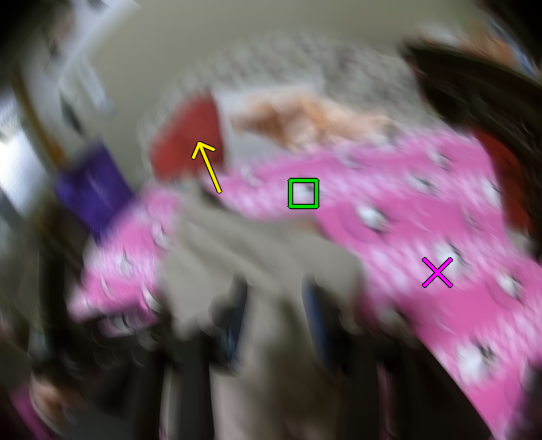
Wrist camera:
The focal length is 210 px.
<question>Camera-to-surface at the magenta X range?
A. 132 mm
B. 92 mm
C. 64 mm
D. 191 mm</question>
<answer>D.</answer>
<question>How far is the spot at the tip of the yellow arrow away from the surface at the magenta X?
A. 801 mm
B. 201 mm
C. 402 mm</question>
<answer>A.</answer>
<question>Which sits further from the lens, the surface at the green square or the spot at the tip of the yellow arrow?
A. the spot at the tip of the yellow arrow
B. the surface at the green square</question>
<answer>A.</answer>
